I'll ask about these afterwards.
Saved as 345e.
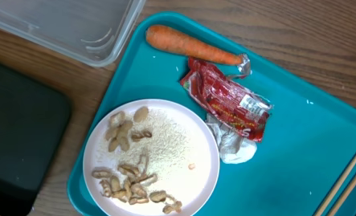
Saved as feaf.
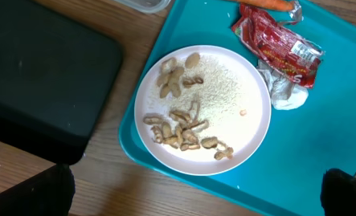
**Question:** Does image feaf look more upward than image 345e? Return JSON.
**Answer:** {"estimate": "no"}

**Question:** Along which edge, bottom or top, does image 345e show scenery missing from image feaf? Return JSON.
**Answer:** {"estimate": "top"}

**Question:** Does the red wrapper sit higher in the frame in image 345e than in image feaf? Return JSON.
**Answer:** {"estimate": "no"}

